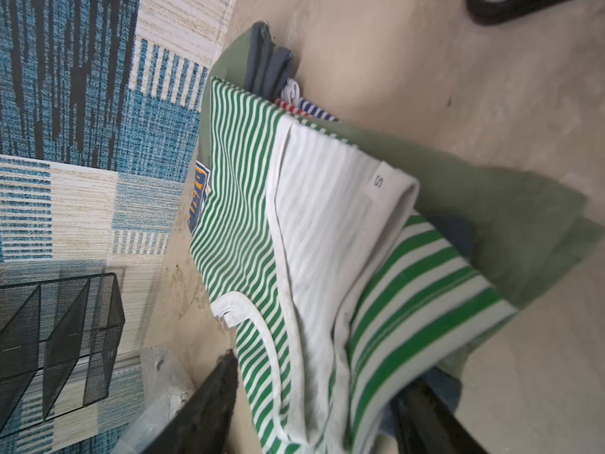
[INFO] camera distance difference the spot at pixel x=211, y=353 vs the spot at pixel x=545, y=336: 27.9 centimetres
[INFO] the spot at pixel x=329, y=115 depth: 20.8 centimetres
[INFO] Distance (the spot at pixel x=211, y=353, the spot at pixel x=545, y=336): 39.3 centimetres
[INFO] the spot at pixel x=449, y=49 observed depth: 14.3 centimetres
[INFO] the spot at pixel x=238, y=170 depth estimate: 23.6 centimetres
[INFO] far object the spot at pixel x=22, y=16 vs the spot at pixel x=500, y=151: The spot at pixel x=22, y=16
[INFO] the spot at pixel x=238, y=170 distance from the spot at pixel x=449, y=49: 17.7 centimetres
